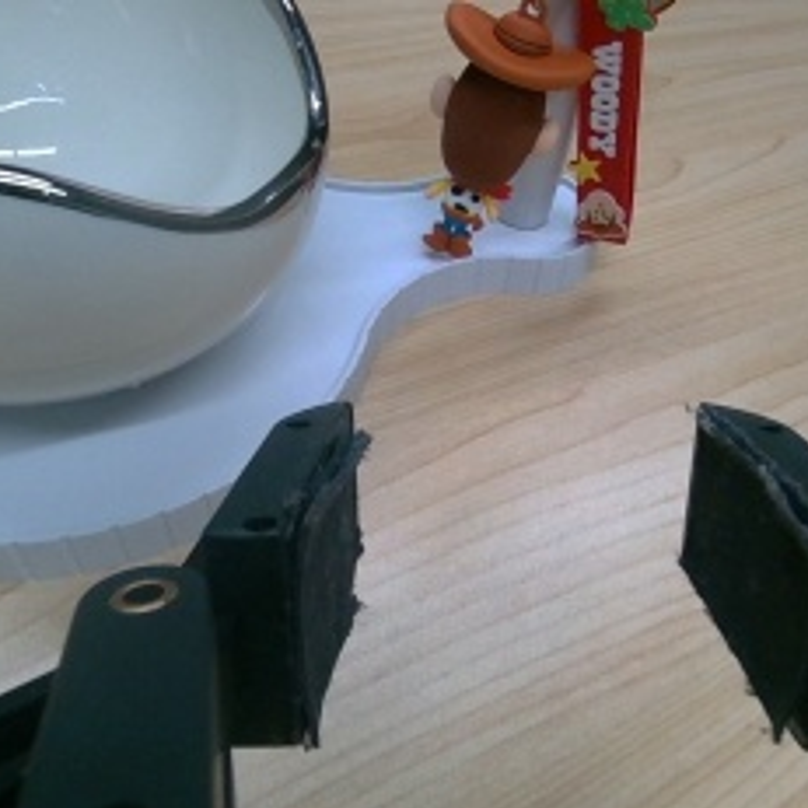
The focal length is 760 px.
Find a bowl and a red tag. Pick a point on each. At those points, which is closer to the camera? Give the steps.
Bowl: at (15, 173), depth ≈ 12.1 cm
Red tag: at (603, 166), depth ≈ 23.1 cm
Comparison: 12.1 < 23.1
Answer: bowl
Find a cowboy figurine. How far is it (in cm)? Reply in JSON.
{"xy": [491, 103], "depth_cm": 20.0}
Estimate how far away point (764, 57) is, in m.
0.409
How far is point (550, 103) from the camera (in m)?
0.220
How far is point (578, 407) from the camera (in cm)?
22.8
